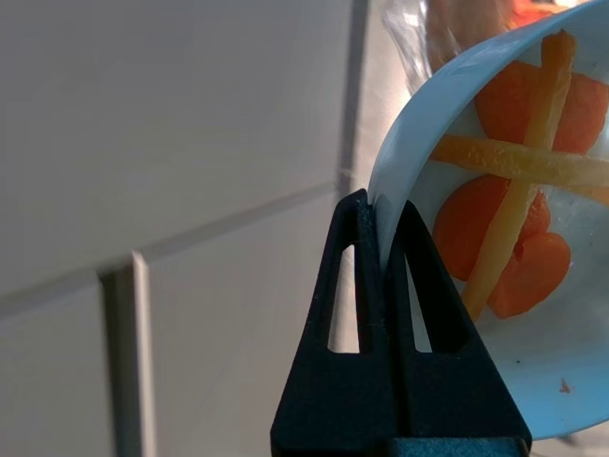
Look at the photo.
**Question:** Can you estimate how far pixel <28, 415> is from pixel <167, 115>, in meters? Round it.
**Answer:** It's about 0.20 meters.

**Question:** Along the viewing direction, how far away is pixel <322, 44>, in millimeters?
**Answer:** Roughly 525 millimeters from the viewpoint.

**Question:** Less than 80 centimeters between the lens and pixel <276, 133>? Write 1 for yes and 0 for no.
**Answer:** 1

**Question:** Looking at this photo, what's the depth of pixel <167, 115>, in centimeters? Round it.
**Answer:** The camera is 33 centimeters from pixel <167, 115>.

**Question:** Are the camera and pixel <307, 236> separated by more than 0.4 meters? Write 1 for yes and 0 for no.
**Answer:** 1

